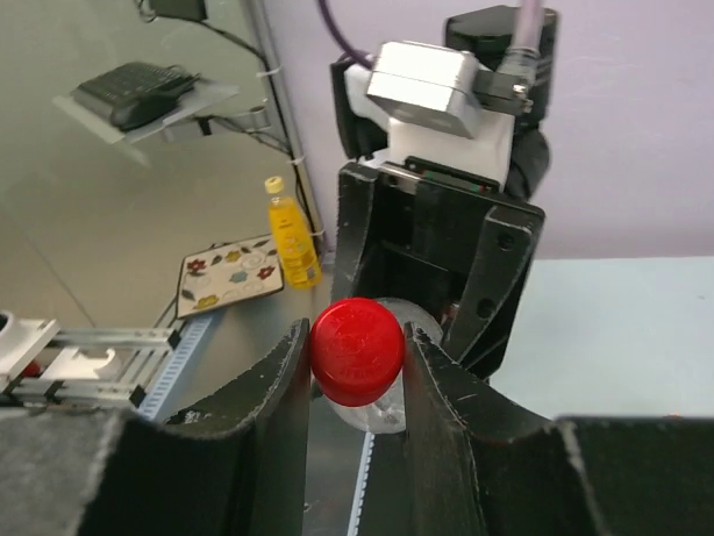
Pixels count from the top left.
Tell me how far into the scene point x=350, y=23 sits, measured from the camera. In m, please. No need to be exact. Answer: The depth is 0.69m.
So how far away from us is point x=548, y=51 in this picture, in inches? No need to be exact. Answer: Roughly 9in.
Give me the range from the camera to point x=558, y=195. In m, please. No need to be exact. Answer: 0.80m or so.
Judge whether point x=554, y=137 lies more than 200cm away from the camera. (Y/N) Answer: N
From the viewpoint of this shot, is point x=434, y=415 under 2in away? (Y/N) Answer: N
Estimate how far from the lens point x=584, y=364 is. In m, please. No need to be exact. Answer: About 0.63m.
